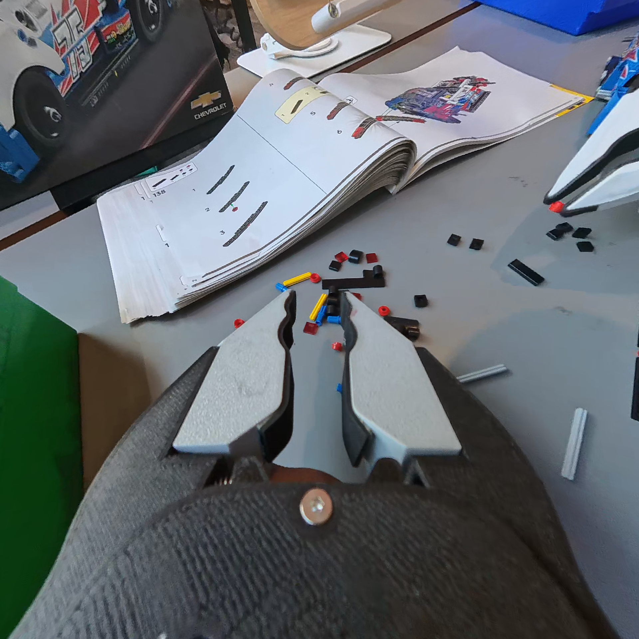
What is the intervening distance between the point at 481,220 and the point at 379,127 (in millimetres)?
116

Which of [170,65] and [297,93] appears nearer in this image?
[297,93]

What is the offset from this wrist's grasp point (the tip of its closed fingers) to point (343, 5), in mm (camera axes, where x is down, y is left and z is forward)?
(-341, -28, 151)

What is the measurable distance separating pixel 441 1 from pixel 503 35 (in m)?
0.203

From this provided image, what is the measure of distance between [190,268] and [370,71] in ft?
1.328

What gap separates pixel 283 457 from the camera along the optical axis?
0.155 m

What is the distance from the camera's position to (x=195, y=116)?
0.350 m

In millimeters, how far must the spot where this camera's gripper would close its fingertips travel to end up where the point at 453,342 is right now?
98

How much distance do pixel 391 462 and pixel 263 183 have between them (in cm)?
25.6

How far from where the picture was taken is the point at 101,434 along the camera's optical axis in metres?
0.171

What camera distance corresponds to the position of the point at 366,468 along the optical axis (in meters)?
0.148

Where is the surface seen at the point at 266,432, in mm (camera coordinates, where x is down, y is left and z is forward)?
(29, 13, 68)

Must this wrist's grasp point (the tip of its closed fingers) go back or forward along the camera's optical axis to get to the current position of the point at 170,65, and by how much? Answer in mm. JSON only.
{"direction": "forward", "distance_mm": 154}

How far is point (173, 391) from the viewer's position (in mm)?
77

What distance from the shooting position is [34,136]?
0.928ft

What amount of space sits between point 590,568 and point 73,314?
0.360m

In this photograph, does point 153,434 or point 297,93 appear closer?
point 153,434

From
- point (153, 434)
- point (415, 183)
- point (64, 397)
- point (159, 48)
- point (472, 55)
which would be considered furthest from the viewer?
point (472, 55)

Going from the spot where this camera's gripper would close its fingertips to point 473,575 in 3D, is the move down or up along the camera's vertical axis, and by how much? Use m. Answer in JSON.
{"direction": "down", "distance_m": 0.055}

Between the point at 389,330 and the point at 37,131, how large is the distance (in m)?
0.421

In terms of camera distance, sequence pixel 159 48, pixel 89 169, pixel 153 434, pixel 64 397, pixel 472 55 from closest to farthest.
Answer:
1. pixel 153 434
2. pixel 64 397
3. pixel 159 48
4. pixel 89 169
5. pixel 472 55

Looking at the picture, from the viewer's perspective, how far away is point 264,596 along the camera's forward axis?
1.57 inches

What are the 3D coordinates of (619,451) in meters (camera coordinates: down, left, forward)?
(0.069, -0.157, 0.140)

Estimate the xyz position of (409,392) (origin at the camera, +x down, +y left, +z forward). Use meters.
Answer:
(0.021, -0.026, 0.078)

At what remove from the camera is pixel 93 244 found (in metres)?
0.264

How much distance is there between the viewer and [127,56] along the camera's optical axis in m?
0.283

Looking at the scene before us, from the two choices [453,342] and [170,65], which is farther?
[170,65]
